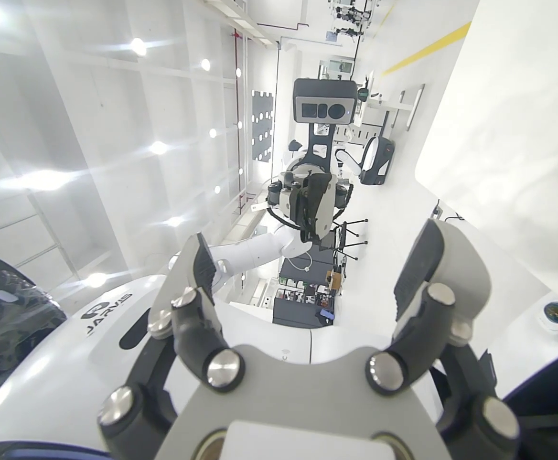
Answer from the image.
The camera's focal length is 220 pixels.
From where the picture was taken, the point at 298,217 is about 192 millimetres away.
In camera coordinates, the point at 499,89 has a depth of 321 millimetres.
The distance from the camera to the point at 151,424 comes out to 64 millimetres.
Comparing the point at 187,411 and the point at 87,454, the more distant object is the point at 87,454.
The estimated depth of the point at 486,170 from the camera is 331 millimetres.
